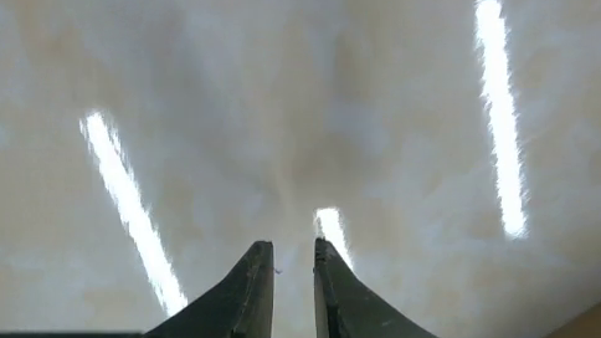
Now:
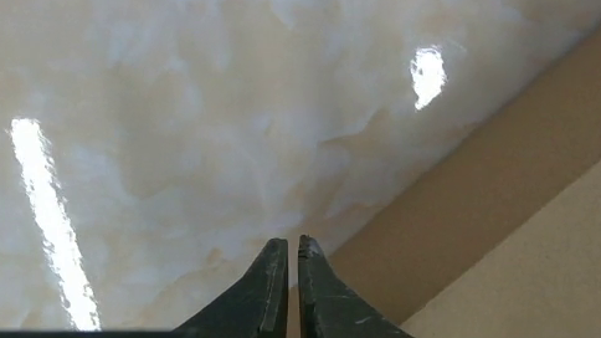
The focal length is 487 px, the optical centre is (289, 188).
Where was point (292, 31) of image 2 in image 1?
hidden
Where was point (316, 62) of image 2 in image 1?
hidden
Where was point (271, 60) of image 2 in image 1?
hidden
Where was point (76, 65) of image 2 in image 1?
hidden
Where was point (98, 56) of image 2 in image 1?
hidden
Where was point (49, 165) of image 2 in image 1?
out of view
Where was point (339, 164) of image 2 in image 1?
out of view
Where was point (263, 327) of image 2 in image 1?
on the gripper
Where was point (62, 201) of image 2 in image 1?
out of view
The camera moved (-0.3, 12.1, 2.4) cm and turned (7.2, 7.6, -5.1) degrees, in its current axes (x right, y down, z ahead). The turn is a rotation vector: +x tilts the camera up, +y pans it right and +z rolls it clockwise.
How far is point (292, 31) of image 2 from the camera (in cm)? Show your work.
Same point in image 1: hidden, so can't triangulate
Estimated depth: about 16.4 cm
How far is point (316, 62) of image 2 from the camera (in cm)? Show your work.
Same point in image 1: hidden, so can't triangulate
Estimated depth: about 16.7 cm
